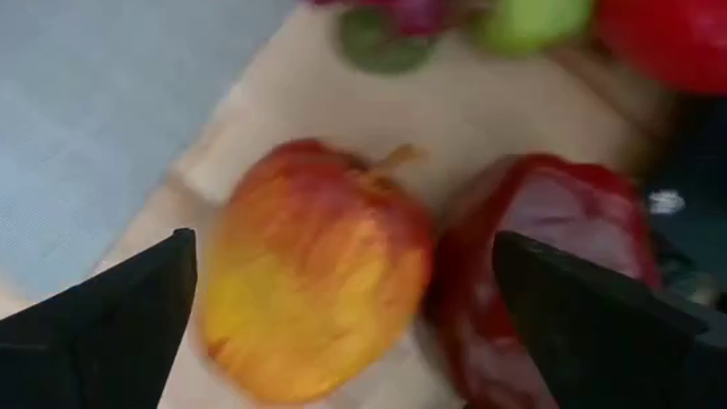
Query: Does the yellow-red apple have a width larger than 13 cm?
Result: no
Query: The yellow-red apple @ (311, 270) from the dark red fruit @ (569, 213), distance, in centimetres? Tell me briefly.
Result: roughly 8.5 cm
